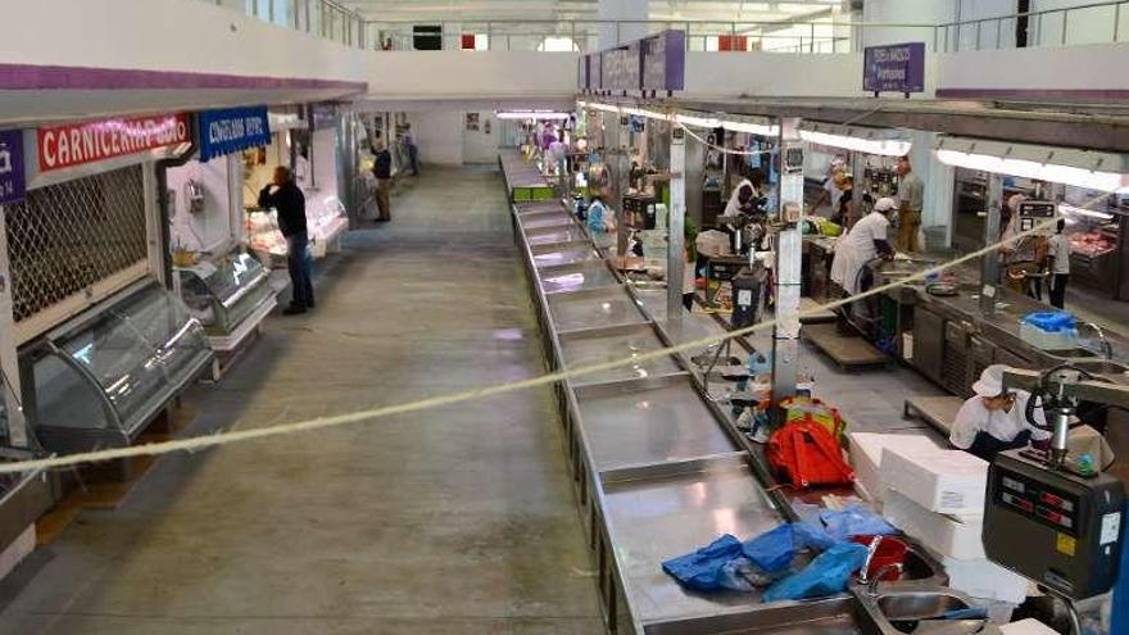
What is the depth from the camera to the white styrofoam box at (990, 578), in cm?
454.3
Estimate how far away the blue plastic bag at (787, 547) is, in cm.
475.8
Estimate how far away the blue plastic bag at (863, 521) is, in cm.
494.1
